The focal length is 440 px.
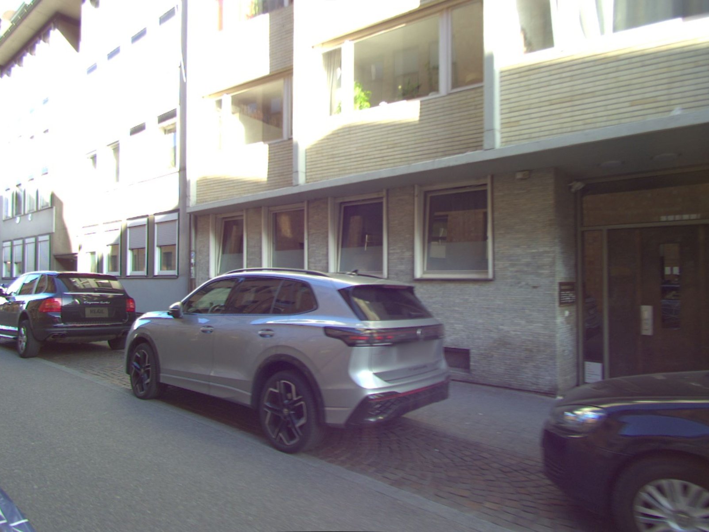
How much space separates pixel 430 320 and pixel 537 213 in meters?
2.95

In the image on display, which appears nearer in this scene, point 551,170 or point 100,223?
point 551,170

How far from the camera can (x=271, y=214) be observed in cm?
940

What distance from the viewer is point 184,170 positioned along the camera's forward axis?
11.1 meters

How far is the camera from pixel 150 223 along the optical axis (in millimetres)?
12027

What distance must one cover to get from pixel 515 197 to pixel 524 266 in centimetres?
97

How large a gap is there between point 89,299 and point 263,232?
11.9ft

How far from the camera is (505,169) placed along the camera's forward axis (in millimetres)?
6484

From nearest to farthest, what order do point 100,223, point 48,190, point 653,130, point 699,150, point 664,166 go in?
point 653,130
point 699,150
point 664,166
point 100,223
point 48,190

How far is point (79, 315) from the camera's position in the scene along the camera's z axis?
8.32m

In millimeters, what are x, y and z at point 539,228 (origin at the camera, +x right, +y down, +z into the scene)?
(2557, -504, 6242)

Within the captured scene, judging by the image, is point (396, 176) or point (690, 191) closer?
point (396, 176)

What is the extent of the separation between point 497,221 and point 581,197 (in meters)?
1.31

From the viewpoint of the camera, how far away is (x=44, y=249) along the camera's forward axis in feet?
55.5

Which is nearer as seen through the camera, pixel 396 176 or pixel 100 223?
pixel 396 176

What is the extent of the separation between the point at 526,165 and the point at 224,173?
21.1 feet

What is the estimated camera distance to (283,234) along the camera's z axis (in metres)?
9.70

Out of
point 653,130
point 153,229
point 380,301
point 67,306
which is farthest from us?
point 153,229

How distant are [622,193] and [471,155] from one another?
5.15 m

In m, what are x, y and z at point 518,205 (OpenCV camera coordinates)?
(2.34, -0.83, 6.45)

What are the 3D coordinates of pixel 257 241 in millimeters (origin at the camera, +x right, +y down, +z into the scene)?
(-2103, -503, 9448)

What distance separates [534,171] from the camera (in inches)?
249

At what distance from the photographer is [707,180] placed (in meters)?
8.26
